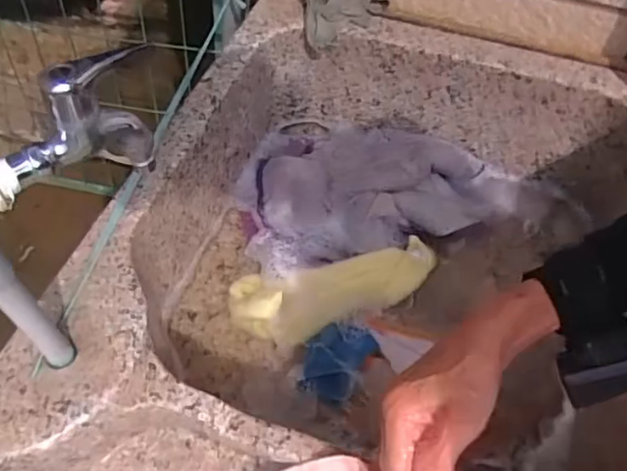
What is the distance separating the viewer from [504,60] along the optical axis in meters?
0.720

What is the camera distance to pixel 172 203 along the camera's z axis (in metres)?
0.639

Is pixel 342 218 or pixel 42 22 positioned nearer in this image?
pixel 342 218

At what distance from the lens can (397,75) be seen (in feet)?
2.548

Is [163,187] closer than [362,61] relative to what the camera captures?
Yes

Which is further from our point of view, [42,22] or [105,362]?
[42,22]

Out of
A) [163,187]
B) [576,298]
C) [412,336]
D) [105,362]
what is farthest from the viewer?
[412,336]

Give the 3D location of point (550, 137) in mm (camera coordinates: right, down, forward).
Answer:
(296, -123, 762)

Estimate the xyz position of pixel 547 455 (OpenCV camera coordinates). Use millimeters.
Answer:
(230, 215, 612)

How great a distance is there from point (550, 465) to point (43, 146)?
544 mm

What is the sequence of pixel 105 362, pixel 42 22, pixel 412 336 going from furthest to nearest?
pixel 42 22, pixel 412 336, pixel 105 362

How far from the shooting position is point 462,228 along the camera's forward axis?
30.87 inches

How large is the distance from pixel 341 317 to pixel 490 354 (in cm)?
34.0

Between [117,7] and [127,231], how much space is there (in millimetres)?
1812

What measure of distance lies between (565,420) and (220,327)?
1.254 feet

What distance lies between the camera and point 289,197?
782mm

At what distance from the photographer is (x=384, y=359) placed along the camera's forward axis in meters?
0.673

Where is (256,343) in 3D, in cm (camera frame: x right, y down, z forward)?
(-6.7, 12.5, 71.2)

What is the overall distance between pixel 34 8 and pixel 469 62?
1757 millimetres

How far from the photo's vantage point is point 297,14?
0.784 meters

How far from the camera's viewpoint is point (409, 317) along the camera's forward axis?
714 mm

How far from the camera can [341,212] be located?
78.0 centimetres

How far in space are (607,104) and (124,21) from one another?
188.5 cm
